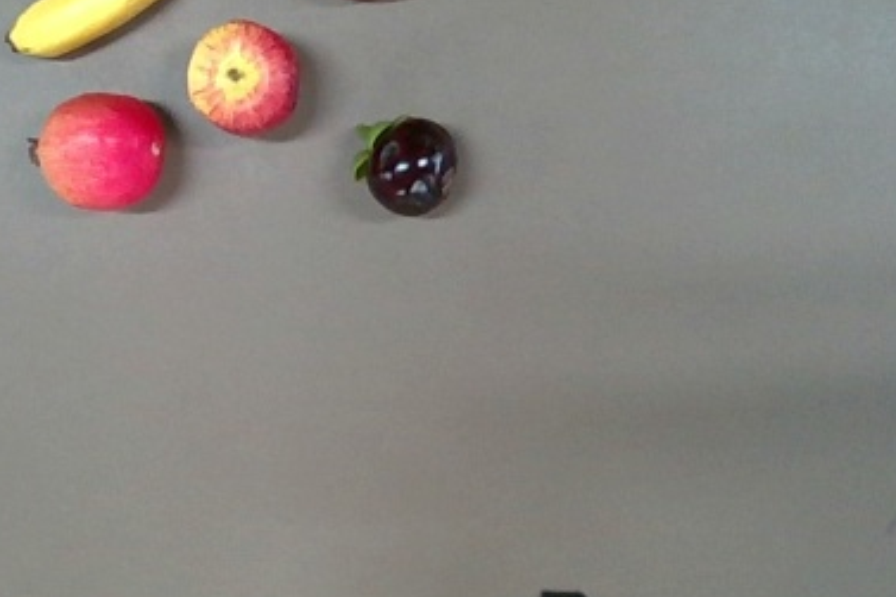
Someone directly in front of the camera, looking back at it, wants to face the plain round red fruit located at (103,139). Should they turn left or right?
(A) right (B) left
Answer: A
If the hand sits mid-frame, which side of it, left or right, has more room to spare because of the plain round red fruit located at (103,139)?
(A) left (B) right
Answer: B
